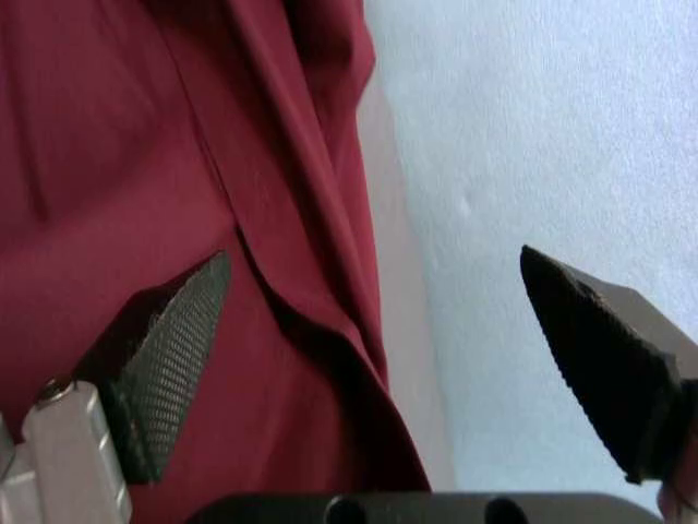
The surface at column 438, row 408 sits 43.3 centimetres from the camera.
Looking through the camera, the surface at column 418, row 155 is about 44.0 centimetres away.
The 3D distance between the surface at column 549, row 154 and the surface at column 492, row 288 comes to 12.2 centimetres.
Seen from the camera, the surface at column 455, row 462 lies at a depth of 43.4 centimetres.
